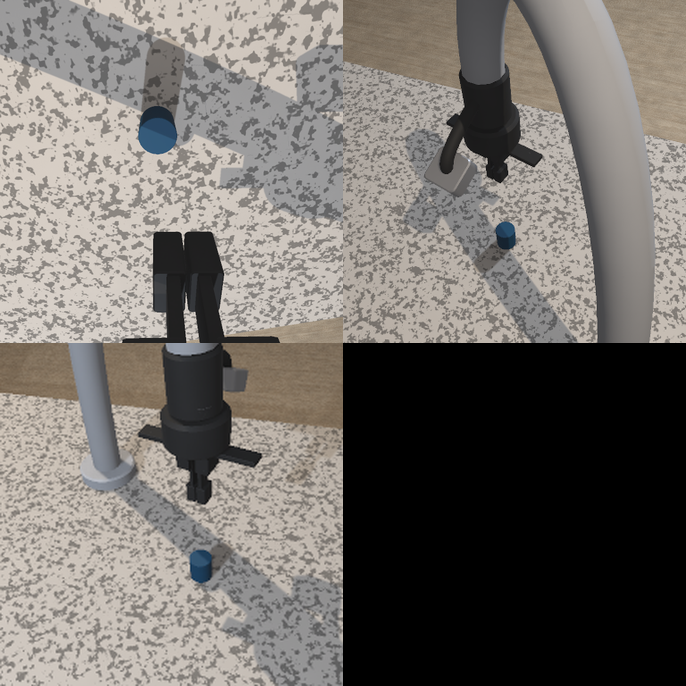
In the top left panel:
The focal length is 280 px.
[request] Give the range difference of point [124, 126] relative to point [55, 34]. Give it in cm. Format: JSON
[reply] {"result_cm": 3.4}
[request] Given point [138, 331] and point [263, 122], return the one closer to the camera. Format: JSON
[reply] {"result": "point [263, 122]"}
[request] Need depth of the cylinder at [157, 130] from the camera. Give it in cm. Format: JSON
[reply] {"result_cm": 20.3}
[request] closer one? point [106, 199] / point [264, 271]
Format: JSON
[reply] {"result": "point [106, 199]"}
